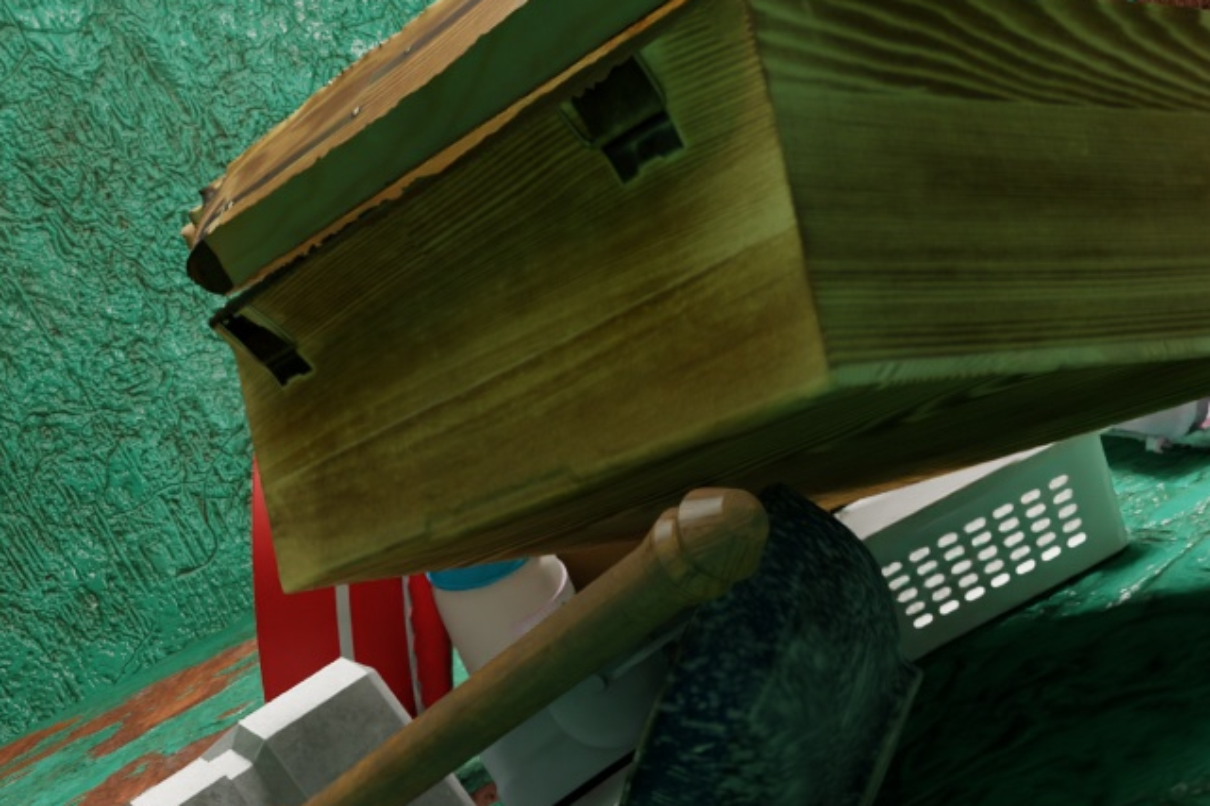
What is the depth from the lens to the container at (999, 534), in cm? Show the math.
Edges: (883, 577), (1108, 465)
Real size parallel to the image plane ~ 9.3 cm
Apparent size = sqrt((1108 - 883)**2 + (577 - 465)**2) = 251 px
Focal length ~ 1730 px
Distance from the camera = focal length * real size / apparent size = 1730 * 9.3 / 251 = 64.1 cm
